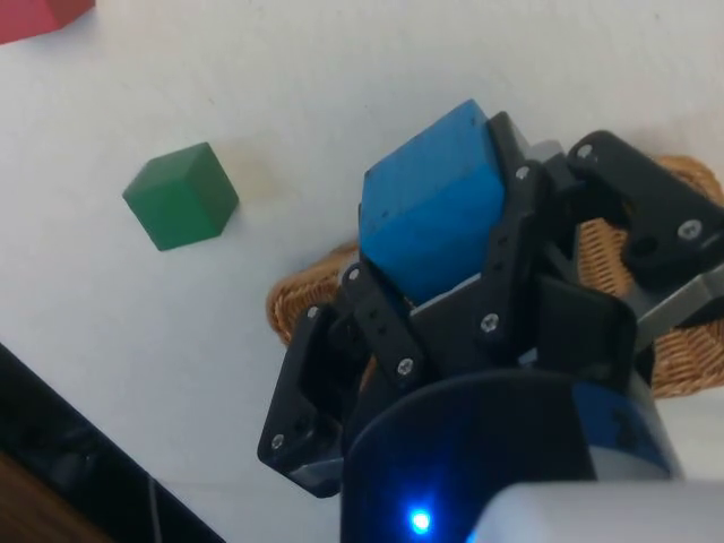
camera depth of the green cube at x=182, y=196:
447 millimeters
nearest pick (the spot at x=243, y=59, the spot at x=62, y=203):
The spot at x=243, y=59
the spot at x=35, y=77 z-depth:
467 millimeters
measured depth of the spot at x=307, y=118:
457 millimeters
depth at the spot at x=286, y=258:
531 millimeters
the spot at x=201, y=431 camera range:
676 millimeters
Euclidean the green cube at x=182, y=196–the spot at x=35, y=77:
134 millimeters
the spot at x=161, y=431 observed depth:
685 millimeters
